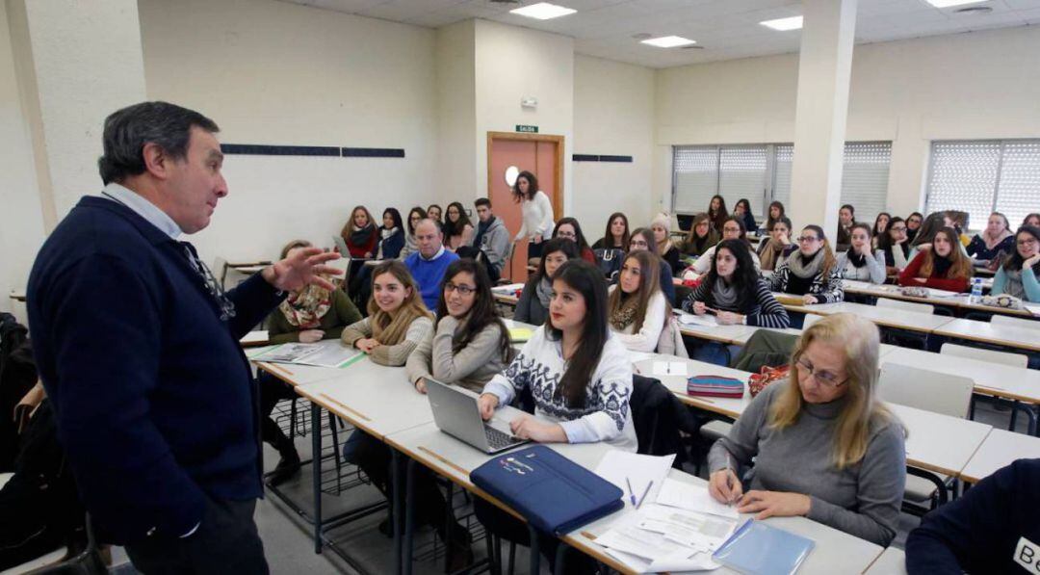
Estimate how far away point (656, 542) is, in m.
1.640
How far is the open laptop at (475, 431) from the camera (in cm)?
222.1
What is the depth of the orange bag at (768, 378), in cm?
286.1
